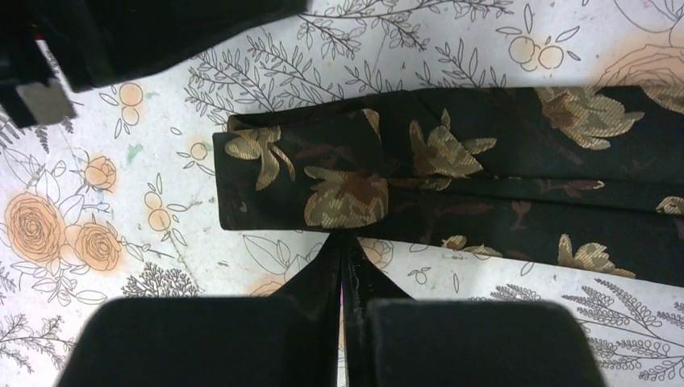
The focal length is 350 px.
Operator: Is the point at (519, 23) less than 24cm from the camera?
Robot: Yes
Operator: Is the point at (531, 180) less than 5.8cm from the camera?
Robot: No
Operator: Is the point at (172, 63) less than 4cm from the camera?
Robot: No
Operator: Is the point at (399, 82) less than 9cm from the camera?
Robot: No
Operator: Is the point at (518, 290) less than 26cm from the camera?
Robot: Yes
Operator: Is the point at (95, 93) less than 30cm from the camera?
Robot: Yes
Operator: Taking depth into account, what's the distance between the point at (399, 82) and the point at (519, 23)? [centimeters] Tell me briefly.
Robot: They're about 4.7cm apart.
